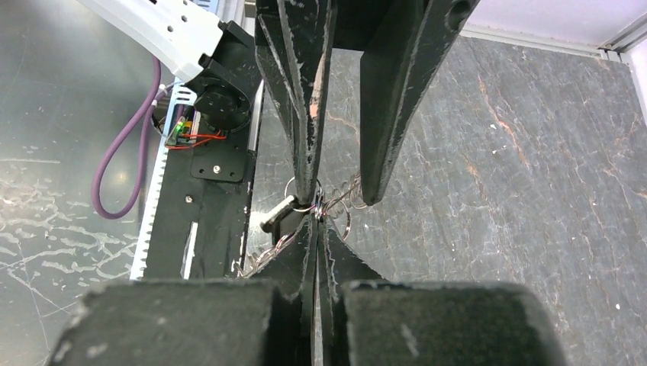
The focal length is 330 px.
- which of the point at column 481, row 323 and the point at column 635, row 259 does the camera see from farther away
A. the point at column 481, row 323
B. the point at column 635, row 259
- B.
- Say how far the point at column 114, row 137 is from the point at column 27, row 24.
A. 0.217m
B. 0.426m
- A.
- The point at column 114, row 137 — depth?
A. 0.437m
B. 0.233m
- A.
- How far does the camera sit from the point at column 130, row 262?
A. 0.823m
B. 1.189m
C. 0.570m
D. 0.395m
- D.
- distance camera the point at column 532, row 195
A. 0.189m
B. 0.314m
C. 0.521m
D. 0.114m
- C.
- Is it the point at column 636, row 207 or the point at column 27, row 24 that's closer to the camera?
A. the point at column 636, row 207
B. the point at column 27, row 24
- B.
